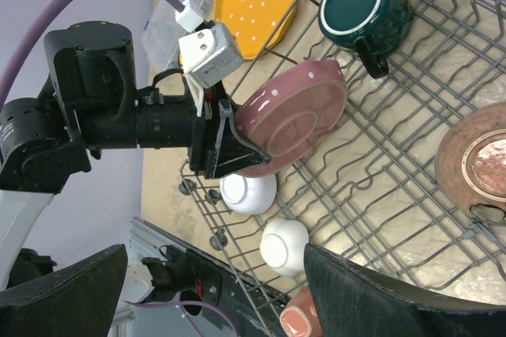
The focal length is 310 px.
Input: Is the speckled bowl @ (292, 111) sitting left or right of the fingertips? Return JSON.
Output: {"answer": "right"}
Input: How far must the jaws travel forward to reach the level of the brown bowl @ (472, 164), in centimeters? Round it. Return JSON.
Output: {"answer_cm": 13}
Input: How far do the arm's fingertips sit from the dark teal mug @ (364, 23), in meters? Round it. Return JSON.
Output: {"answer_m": 0.32}
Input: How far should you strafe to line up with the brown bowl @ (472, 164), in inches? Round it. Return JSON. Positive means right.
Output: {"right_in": 10}
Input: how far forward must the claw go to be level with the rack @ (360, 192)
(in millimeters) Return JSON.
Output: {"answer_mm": 217}
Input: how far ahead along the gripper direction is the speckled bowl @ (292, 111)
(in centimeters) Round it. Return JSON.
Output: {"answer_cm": 23}
